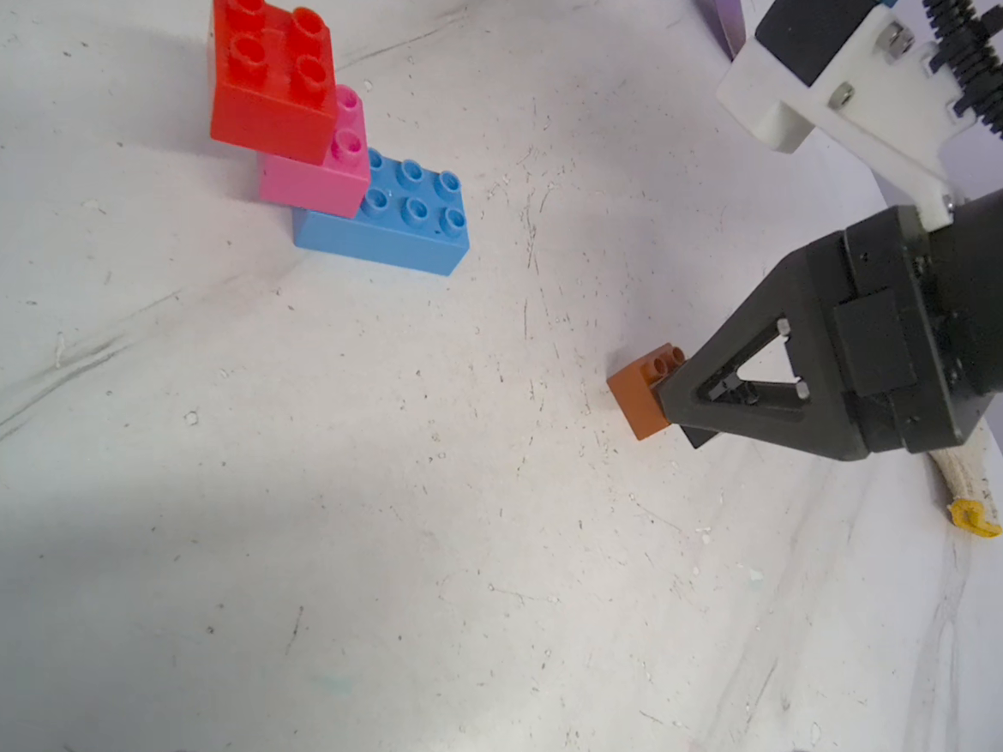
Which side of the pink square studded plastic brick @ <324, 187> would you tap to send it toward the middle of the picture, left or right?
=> left
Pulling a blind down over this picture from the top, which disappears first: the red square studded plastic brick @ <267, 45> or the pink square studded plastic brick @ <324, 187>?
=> the red square studded plastic brick
